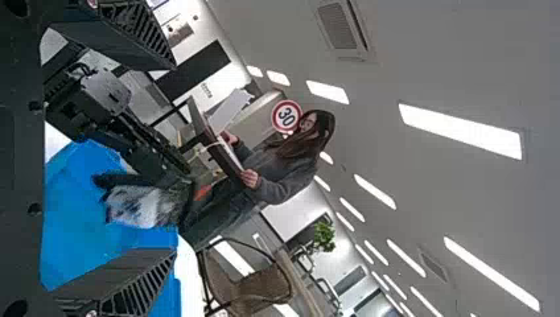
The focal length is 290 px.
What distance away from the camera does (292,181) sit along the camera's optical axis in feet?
5.20

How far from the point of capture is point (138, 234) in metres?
0.54

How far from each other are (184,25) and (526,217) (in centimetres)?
724.7

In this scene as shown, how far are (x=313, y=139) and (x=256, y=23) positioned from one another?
462.1cm

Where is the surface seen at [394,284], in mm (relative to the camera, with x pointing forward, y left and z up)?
(7388, -2859, -3304)

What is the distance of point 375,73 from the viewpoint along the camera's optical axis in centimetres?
330.6

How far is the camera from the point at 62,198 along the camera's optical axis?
1.428ft

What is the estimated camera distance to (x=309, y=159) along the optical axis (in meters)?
1.68

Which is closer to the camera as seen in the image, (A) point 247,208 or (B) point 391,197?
(A) point 247,208

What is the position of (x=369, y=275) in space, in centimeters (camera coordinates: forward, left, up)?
(763.5, -227.8, -316.1)

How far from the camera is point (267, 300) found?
1705mm

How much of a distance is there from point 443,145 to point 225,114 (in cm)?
257.5

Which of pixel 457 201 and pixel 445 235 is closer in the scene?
pixel 457 201

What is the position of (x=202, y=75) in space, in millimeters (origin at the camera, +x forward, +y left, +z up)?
(7578, 2149, 2158)

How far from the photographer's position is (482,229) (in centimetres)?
326.9

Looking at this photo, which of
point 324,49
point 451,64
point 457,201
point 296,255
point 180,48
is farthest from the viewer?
point 296,255

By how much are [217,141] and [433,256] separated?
500.9cm

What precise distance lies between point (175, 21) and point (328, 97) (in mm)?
4427

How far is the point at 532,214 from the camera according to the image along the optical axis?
8.202 ft

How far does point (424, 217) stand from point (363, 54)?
270.9cm

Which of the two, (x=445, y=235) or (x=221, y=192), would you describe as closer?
(x=221, y=192)

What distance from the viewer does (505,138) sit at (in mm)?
2173

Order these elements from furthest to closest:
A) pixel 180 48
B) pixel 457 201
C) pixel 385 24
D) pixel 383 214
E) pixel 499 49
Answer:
1. pixel 180 48
2. pixel 383 214
3. pixel 457 201
4. pixel 385 24
5. pixel 499 49
